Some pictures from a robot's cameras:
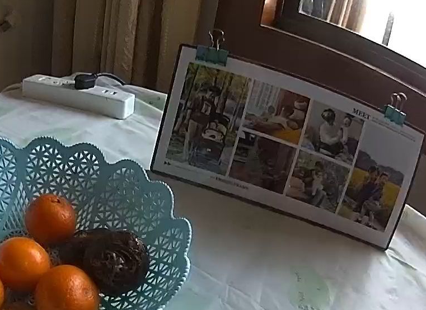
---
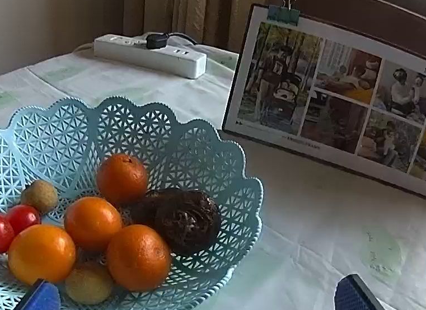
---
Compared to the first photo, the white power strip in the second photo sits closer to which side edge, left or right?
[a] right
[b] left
a
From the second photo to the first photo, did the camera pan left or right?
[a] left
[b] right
b
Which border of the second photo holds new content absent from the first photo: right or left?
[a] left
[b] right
a
